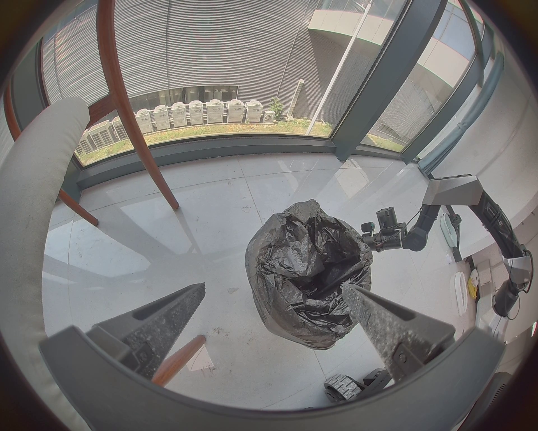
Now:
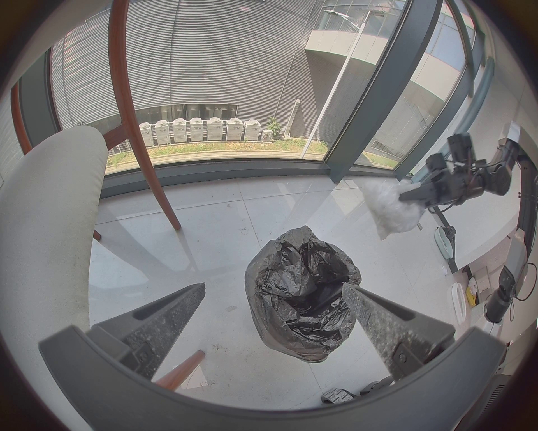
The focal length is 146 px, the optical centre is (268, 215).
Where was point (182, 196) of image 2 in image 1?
[180, 175]
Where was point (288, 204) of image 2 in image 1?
[292, 181]
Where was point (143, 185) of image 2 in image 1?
[139, 166]
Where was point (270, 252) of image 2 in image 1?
[273, 226]
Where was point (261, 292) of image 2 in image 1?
[263, 271]
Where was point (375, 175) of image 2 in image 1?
[381, 157]
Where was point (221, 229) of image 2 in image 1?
[221, 207]
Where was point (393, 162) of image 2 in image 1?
[399, 146]
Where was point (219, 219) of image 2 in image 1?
[219, 197]
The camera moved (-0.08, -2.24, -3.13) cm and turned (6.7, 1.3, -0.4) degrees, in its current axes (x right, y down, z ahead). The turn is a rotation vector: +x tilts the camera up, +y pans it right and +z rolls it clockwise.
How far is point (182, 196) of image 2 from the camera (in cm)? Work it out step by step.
In image 1: (180, 175)
Lens distortion: too large to triangulate
Depth by eye ≈ 56.1 cm
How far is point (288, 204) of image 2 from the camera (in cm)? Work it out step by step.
In image 1: (292, 181)
Lens distortion: small
Corrected for the turn = (292, 181) rotated by (-6.7, -1.3, 0.4) degrees = (288, 199)
Disparity in y = 199 − 204 = -5 px, too small to triangulate
Depth by eye ≈ 69.9 cm
